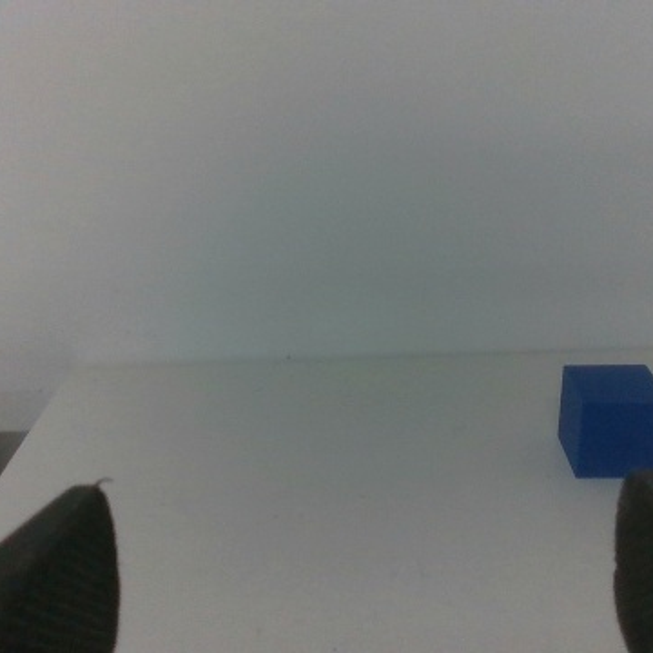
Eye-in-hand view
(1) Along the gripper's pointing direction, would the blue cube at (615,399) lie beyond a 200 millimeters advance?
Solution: Yes
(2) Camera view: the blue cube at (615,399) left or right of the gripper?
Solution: Right, no doubt.
